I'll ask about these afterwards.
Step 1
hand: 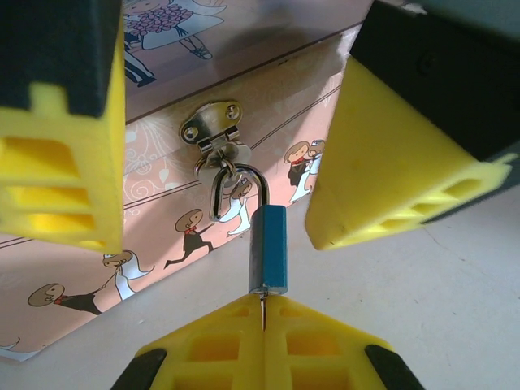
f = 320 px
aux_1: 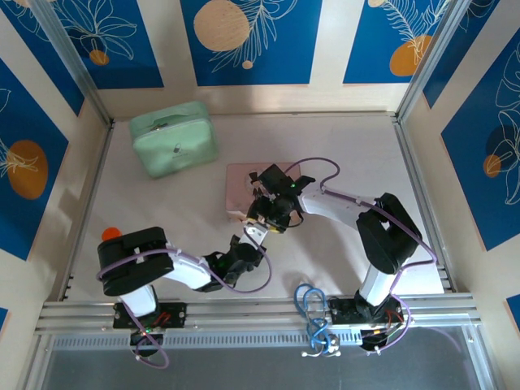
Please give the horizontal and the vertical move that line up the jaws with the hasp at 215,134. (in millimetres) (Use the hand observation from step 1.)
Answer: left: 17 millimeters; up: 44 millimeters
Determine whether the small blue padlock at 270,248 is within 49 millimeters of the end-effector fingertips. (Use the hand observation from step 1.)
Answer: yes
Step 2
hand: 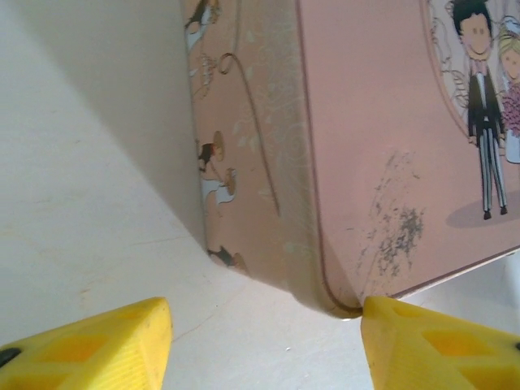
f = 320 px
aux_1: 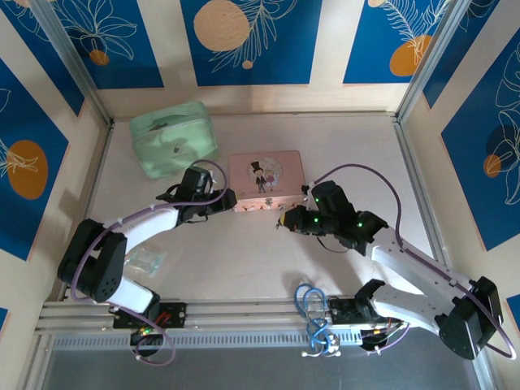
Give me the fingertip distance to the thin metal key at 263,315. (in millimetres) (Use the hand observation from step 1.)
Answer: 17 millimeters
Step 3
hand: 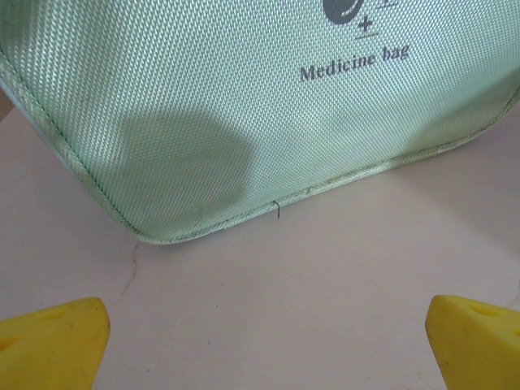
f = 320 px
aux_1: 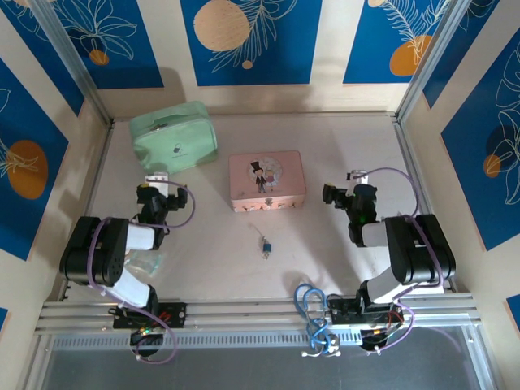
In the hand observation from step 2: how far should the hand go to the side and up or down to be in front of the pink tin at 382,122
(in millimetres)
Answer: right: 37 millimeters; up: 49 millimeters
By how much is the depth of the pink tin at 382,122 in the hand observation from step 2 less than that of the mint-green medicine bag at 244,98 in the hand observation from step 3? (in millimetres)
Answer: 22 millimeters
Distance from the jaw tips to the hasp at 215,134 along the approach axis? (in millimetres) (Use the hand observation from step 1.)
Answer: 36 millimeters
